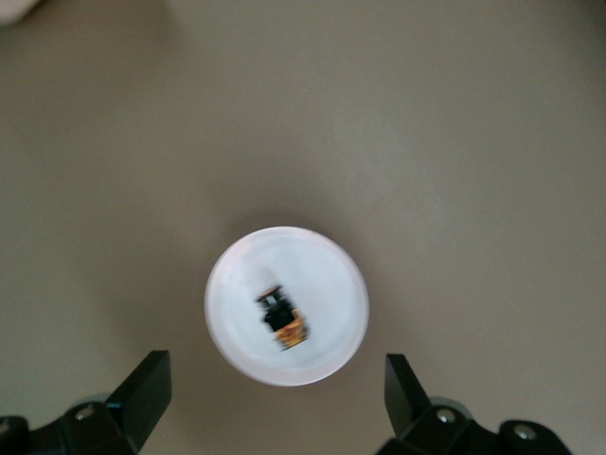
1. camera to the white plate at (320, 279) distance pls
42.2 centimetres
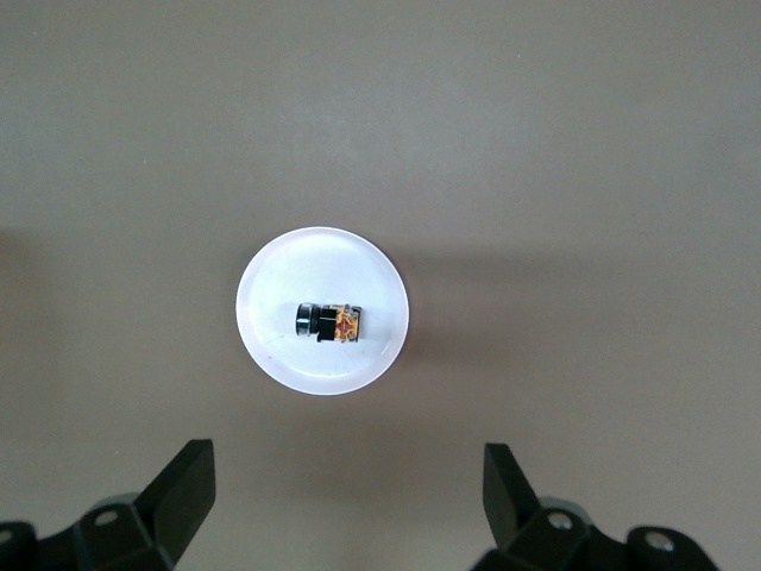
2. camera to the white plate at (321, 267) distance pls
49.2 centimetres
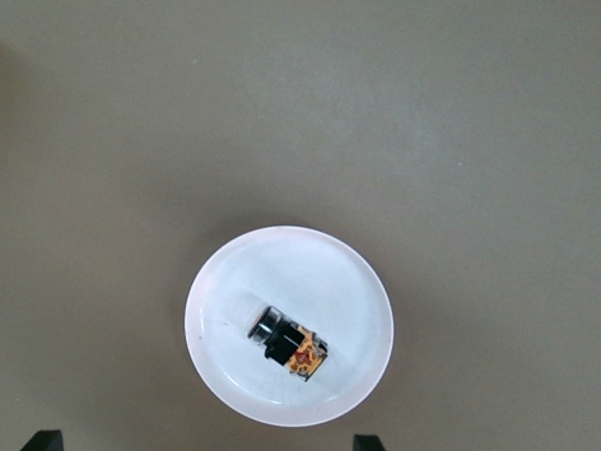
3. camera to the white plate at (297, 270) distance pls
43.6 centimetres
